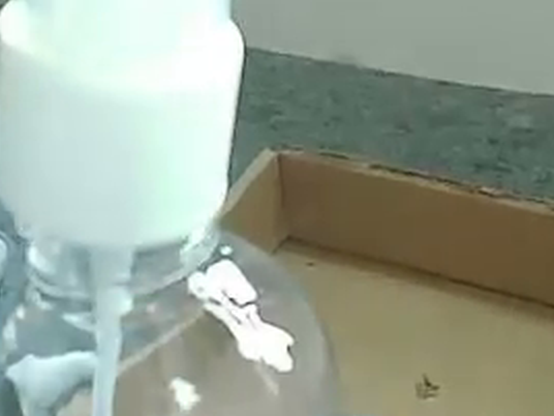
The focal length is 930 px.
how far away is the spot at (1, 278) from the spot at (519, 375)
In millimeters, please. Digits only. 190
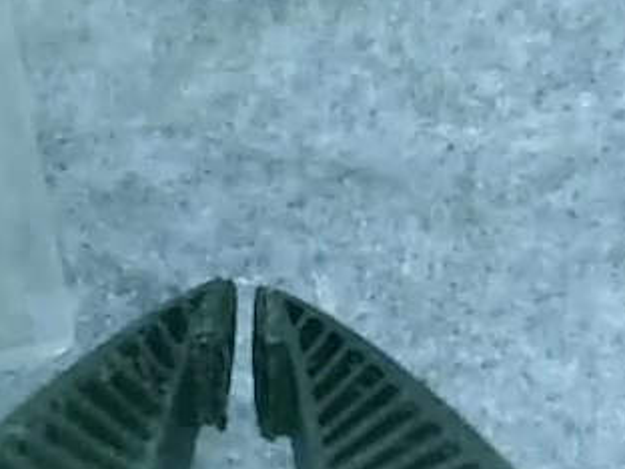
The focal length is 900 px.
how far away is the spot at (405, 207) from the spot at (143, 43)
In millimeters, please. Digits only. 48
